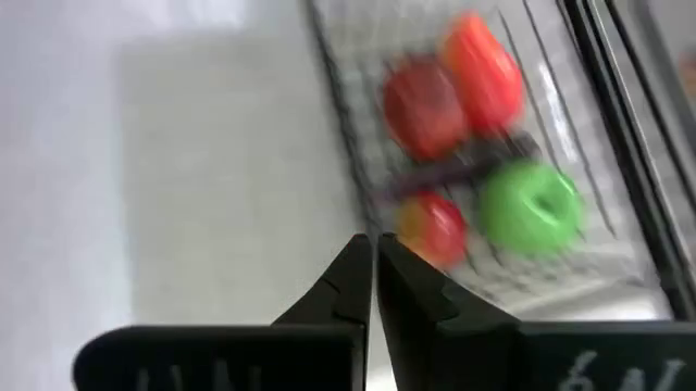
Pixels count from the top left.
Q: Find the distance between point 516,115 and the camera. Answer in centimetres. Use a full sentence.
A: From the viewpoint of this photo, point 516,115 is 31.1cm away.
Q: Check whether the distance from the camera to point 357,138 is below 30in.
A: yes
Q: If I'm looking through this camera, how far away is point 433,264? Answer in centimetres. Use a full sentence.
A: The distance between the lens and point 433,264 is 28.2cm.
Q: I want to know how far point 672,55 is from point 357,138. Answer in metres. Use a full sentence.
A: The distance from point 672,55 to point 357,138 is 0.358m.
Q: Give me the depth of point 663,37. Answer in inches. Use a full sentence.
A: Point 663,37 lies at roughly 15.3in from the camera.
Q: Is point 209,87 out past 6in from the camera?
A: yes
